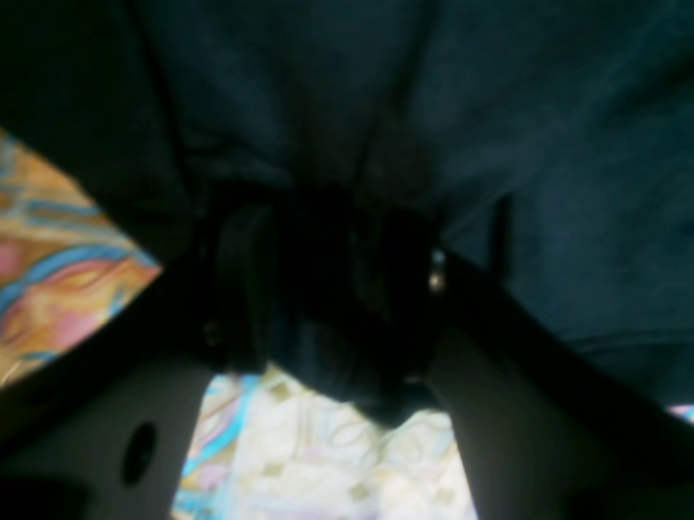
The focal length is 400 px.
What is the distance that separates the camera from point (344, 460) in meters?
0.146

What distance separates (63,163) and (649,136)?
0.160 m

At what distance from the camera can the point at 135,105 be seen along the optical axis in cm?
9.7

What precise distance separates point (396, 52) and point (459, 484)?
152 millimetres

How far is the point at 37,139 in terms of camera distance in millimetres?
101

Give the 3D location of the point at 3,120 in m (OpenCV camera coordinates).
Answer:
(-0.092, -0.038, 0.101)

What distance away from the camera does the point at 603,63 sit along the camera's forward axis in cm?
10.4

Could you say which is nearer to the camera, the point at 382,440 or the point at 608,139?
the point at 608,139

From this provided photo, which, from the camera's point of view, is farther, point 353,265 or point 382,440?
point 382,440

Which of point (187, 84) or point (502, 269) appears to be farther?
point (502, 269)

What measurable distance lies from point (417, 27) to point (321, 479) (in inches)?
5.93

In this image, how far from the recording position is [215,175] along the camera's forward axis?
0.104 m

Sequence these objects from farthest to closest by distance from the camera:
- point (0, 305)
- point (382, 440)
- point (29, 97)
point (382, 440), point (0, 305), point (29, 97)

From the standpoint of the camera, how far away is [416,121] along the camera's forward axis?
10.4 cm

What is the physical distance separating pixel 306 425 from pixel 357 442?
2.0 cm

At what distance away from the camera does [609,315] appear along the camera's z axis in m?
0.127

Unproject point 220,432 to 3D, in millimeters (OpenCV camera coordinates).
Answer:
(-45, 61, 138)

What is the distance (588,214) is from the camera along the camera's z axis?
117 mm

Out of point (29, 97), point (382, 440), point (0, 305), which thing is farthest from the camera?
point (382, 440)

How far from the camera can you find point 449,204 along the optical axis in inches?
4.32

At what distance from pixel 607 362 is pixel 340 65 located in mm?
122

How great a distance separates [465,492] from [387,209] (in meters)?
0.120

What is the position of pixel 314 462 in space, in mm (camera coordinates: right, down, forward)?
(-12, 75, 145)
